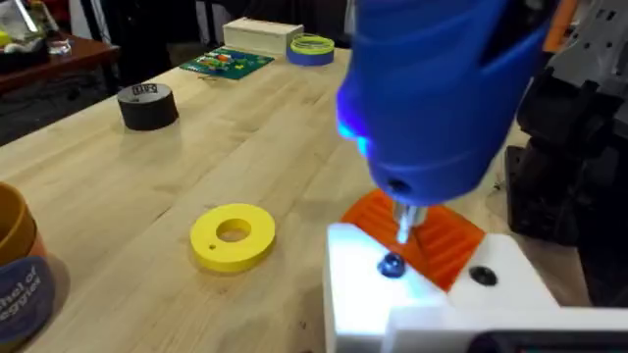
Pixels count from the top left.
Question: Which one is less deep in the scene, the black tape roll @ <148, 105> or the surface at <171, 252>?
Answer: The surface at <171, 252>.

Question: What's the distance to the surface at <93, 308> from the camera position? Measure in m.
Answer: 0.32 m, roughly.

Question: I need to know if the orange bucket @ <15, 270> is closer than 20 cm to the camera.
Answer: Nope

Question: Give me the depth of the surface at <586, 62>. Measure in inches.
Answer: Looks like 13 in.

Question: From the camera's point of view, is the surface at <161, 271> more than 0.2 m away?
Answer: Yep

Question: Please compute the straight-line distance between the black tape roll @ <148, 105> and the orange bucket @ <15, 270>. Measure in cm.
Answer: ~36 cm

